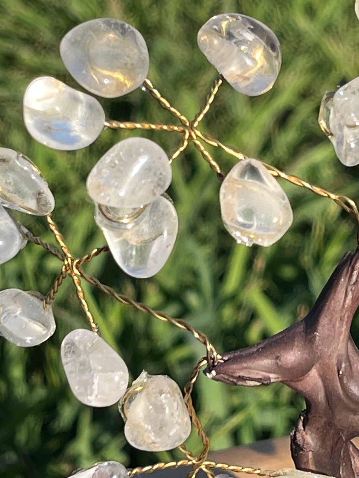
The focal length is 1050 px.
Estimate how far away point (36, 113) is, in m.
0.15
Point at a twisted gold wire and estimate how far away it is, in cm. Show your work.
Pixel: (152, 312)
Endpoints: (77, 270), (219, 356)
Size in the image = √((219 - 77)² + (356 - 270)²) = 166 px
Real size ≈ 2.5 cm
Depth = focal length × real size / size in the image = 1050 × 2.5 / 166 = 15.8 cm
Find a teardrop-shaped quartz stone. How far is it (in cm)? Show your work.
Pixel: (105, 56)
Endpoints: (62, 39), (147, 73)
Size in the image = √((147 - 62)² + (73 - 39)²) = 92 px
Real size ≈ 1.3 cm
Depth = focal length × real size / size in the image = 1050 × 1.3 / 92 = 14.8 cm
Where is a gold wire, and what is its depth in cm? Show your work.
Pixel: (142, 126)
Endpoints: (104, 123), (184, 129)
Size in the image = √((184 - 104)² + (129 - 123)²) = 80 px
Real size ≈ 1.2 cm
Depth = focal length × real size / size in the image = 1050 × 1.2 / 80 = 15.8 cm
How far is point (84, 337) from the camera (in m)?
0.16
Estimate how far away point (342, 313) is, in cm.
16.5
